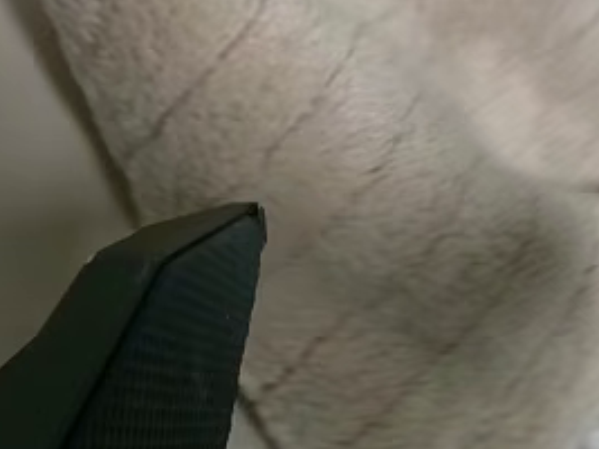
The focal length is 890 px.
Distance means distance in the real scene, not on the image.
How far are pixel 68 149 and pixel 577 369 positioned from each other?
7.8 cm

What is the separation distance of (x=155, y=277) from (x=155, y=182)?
4.8 centimetres

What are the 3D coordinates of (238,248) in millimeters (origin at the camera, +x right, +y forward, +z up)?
(-6, 97, -2)

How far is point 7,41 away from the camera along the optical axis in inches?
4.83

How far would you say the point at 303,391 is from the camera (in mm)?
127

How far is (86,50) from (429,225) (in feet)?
0.170

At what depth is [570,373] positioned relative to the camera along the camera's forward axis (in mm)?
129

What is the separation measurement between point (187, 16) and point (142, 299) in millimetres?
53

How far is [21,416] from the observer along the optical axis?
67 mm

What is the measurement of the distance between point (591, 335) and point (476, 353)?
0.058ft

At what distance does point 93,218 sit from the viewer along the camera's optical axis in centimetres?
12.0

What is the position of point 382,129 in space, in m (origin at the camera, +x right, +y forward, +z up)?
(0.011, 0.121, 0.013)

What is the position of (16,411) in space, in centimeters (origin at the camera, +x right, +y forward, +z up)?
(-2.0, 6.8, -1.3)

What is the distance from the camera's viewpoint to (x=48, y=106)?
0.122 m

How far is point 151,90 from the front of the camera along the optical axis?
0.392 ft

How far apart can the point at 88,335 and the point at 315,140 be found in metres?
0.053

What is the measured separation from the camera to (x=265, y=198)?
0.120 meters

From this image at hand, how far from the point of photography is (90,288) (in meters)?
0.079
